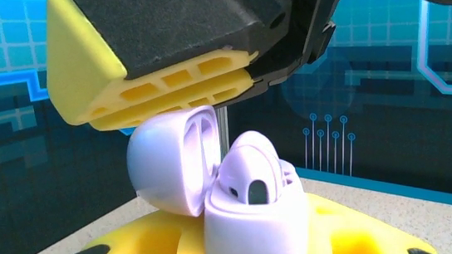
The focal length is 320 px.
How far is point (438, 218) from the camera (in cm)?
55.5
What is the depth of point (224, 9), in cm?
8.0
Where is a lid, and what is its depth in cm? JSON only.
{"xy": [174, 150], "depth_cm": 6.1}
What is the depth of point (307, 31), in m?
0.103
